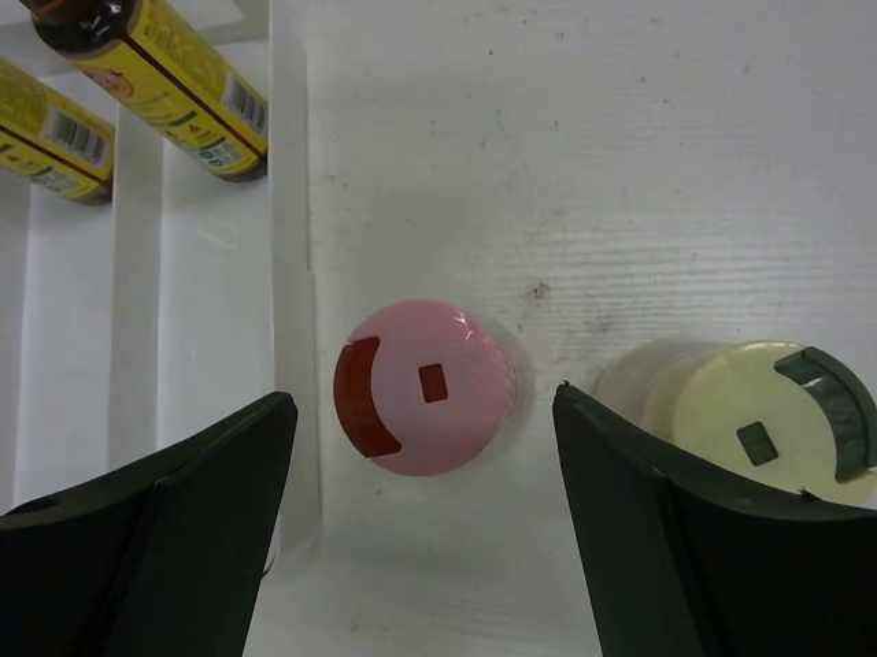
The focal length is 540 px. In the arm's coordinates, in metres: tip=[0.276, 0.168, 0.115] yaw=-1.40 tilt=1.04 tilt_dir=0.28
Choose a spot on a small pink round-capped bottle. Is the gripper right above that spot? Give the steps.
Small pink round-capped bottle: at (425, 388)
Going straight down, the gripper lands at: (422, 403)
Error right in the picture ≈ 0.003 m
Error up in the picture ≈ 0.004 m
Picture right, in the arm's axes = (cos(yaw), sin(yaw)) = (cos(-1.40), sin(-1.40)) = (0.170, -0.985)
Picture up, in the arm's axes = (-sin(yaw), cos(yaw)) = (0.985, 0.170)
Move = error right × picture right + error up × picture up = 0.003 × (0.170, -0.985) + 0.004 × (0.985, 0.170) = (0.004, -0.002) m
Goal = tip + move = (0.276, 0.168) + (0.004, -0.002) = (0.280, 0.166) m
Distance to move = √(0.004² + (-0.002)²) = 0.004 m
Lined up (within 0.02 m)? 0.004 < 0.02, so yes
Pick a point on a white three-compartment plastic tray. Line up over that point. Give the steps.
White three-compartment plastic tray: at (292, 204)
Going straight down, the gripper lands at: (422, 403)
Error right in the picture ≈ -0.077 m
Error up in the picture ≈ 0.094 m
Picture right, in the arm's axes = (cos(yaw), sin(yaw)) = (cos(-1.40), sin(-1.40)) = (0.170, -0.985)
Picture up, in the arm's axes = (-sin(yaw), cos(yaw)) = (0.985, 0.170)
Move = error right × picture right + error up × picture up = -0.077 × (0.170, -0.985) + 0.094 × (0.985, 0.170) = (0.080, 0.092) m
Goal = tip + move = (0.276, 0.168) + (0.080, 0.092) = (0.356, 0.260) m
Distance to move = √(0.080² + 0.092²) = 0.122 m
Lined up to begin with (within 0.02 m)? 0.122 ≥ 0.02, so no
